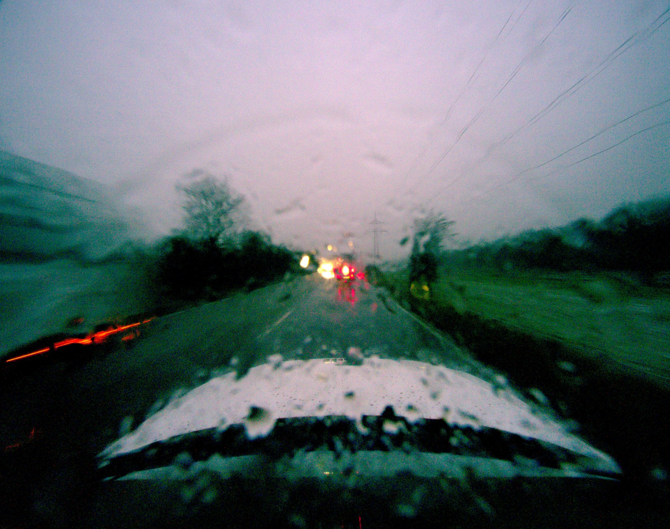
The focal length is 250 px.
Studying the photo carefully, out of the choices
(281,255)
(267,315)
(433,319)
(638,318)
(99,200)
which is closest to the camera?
(99,200)

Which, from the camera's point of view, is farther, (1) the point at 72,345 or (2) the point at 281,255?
(2) the point at 281,255

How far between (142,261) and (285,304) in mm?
6004

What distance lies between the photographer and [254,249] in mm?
30688

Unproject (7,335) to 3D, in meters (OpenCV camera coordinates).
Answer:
(-3.05, 0.66, 2.30)

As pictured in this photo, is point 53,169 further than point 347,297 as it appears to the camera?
No

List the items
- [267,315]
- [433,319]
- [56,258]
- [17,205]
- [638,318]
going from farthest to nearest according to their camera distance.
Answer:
[638,318]
[267,315]
[433,319]
[56,258]
[17,205]

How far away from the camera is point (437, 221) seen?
1941 cm

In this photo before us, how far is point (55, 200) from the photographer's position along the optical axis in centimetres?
277

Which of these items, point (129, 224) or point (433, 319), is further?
point (433, 319)

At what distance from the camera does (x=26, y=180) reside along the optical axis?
2517 millimetres

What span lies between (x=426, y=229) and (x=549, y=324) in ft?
36.9

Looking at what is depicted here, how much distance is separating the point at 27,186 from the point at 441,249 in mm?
18575

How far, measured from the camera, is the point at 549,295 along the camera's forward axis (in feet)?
106

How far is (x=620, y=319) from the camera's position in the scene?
19401mm

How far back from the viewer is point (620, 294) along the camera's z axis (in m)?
31.1

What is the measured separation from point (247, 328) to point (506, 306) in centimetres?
2888

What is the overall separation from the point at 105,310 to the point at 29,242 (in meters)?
1.10

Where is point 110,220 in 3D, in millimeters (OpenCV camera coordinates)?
(-3108, -563, 3397)

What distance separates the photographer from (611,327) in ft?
56.3

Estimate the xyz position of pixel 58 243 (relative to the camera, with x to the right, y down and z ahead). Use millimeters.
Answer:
(-3071, -204, 2733)

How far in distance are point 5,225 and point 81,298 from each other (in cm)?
100

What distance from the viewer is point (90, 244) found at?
310 centimetres
